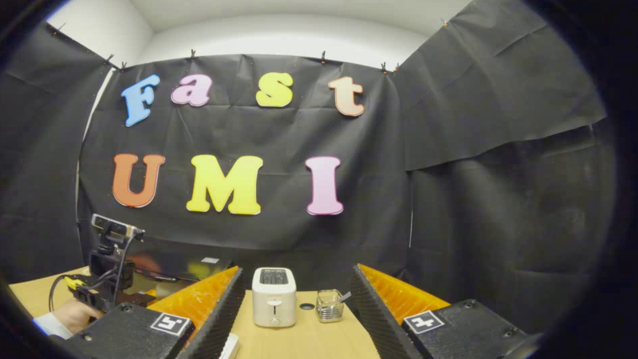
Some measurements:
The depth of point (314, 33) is 131.2 centimeters.
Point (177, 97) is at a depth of 92.5 centimeters.
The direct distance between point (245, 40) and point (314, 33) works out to 53.2 centimeters.
